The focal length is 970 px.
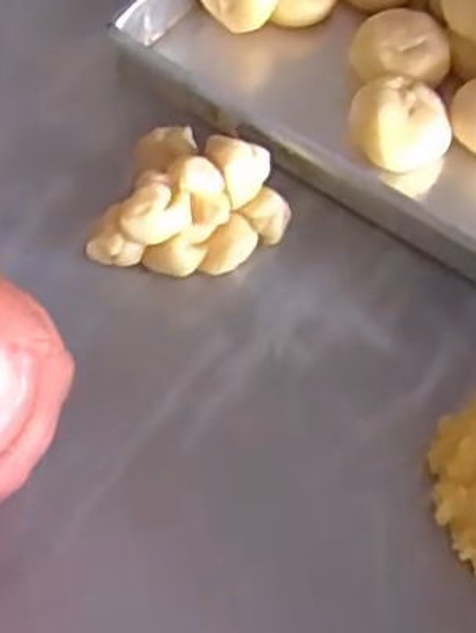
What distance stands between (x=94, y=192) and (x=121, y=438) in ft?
0.325

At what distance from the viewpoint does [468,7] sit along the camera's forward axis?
0.389 metres

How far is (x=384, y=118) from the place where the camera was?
14.50 inches

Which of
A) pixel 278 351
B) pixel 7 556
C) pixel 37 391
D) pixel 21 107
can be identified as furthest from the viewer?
pixel 21 107

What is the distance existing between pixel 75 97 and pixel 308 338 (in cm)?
14.4

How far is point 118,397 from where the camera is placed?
0.327 metres

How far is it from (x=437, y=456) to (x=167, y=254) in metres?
0.111

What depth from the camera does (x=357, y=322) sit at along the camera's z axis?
0.349 metres

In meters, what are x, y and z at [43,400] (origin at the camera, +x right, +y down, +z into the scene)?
(-0.052, 0.022, 0.264)

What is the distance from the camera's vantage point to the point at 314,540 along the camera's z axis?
12.31 inches

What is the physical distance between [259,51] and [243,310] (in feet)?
0.465

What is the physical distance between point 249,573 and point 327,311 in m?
0.094

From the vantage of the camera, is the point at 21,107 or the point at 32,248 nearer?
the point at 32,248

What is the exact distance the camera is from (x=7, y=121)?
0.388 meters

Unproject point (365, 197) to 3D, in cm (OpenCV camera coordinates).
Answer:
(4.7, -4.4, 36.2)

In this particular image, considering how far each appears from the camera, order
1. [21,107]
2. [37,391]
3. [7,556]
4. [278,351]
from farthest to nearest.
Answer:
[21,107], [278,351], [7,556], [37,391]

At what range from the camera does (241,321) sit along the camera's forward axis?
0.347 metres

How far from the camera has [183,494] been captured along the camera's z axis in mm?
316

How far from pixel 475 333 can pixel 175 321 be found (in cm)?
10.4

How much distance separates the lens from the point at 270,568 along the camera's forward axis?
12.08 inches

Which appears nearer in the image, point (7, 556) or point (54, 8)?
point (7, 556)

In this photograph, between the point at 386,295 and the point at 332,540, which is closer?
the point at 332,540

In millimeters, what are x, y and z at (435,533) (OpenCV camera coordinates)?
(60, 65, 314)
